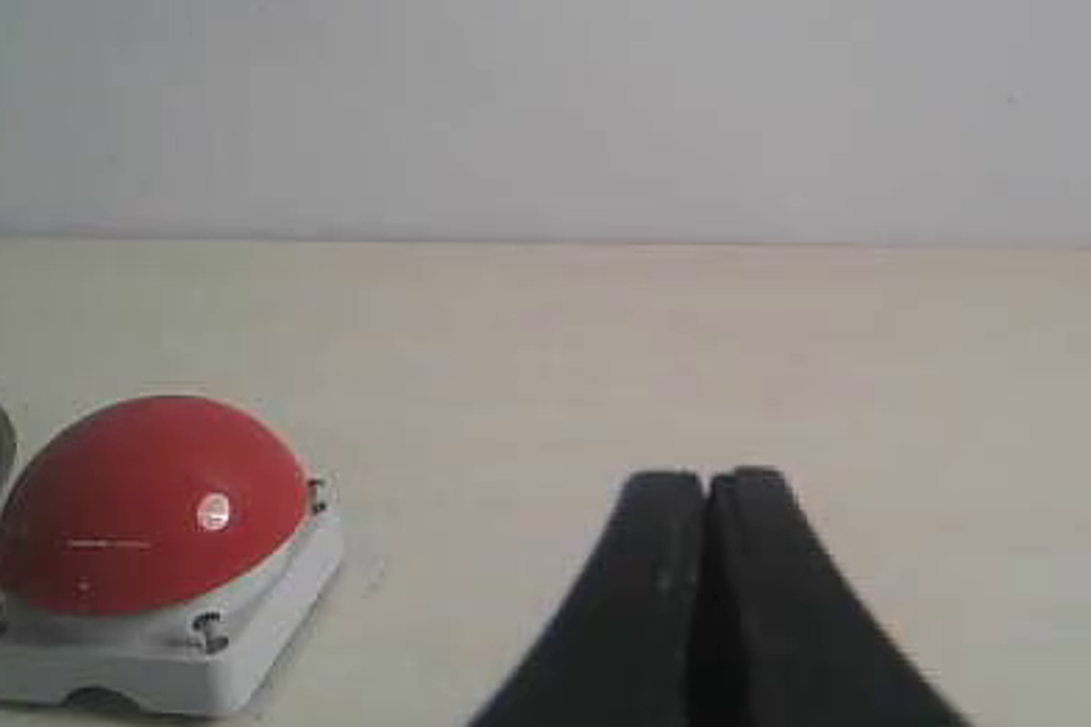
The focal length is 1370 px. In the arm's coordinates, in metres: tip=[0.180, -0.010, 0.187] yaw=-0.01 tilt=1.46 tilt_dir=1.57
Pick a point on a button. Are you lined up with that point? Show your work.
Button: at (154, 538)
Going straight down, the gripper lands: below the image
Gap right in the image ~ -0.159 m
Gap up in the image ~ 0.223 m
Image right, in the arm's axes = (cos(yaw), sin(yaw)) = (cos(-0.01), sin(-0.01)) = (1.000, -0.010)
Image up, in the arm's axes = (-sin(yaw), cos(yaw)) = (0.010, 1.000)
Move = gap right * image right + gap up * image up = -0.159 * (1.000, -0.010) + 0.223 * (0.010, 1.000) = (-0.157, 0.225) m
Target = tip + move = (0.180, -0.010) + (-0.157, 0.225) = (0.023, 0.215) m
Distance to move = sqrt((-0.157)**2 + 0.225**2) = 0.274 m
Lined up (within 0.02 m)? 0.274 >= 0.02, so no
